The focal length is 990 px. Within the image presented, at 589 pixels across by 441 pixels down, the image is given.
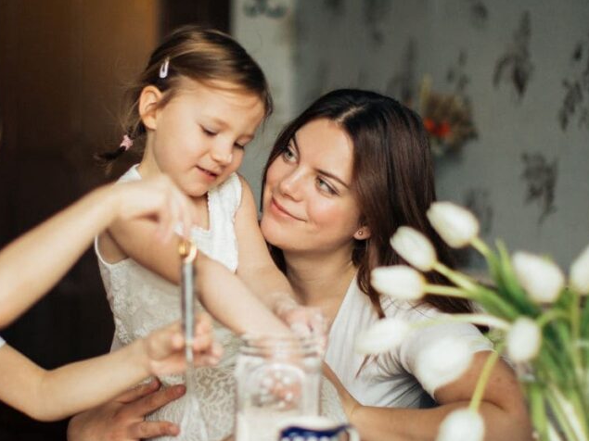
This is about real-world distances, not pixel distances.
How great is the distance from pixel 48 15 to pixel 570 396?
2.34 m

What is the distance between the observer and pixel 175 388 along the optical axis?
5.37 feet

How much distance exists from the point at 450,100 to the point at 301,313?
6.87ft

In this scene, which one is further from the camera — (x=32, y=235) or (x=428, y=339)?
(x=428, y=339)

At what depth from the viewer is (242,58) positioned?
183 cm

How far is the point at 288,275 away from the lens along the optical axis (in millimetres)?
2120

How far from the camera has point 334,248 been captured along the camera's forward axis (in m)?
2.06

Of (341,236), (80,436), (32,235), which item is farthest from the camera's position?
(341,236)

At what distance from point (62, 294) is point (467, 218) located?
2234 millimetres

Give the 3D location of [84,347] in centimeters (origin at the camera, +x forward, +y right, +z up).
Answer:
(315, -68, -41)

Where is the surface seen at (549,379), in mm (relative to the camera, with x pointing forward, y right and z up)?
(1029, 263, -164)

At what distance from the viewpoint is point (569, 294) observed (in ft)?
3.42

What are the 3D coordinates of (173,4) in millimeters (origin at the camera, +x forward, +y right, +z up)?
(3520, -432, 775)

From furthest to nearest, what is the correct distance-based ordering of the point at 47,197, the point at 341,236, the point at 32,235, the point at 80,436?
1. the point at 47,197
2. the point at 341,236
3. the point at 80,436
4. the point at 32,235

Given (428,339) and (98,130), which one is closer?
(428,339)

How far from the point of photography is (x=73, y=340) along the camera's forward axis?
3118 millimetres

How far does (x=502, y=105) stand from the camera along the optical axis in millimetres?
3343

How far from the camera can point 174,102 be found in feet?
5.98

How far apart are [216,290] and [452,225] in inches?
19.9

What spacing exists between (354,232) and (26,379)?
32.7 inches

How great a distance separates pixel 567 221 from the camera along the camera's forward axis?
3.07 meters

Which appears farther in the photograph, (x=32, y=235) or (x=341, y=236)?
(x=341, y=236)

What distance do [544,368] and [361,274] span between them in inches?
39.8
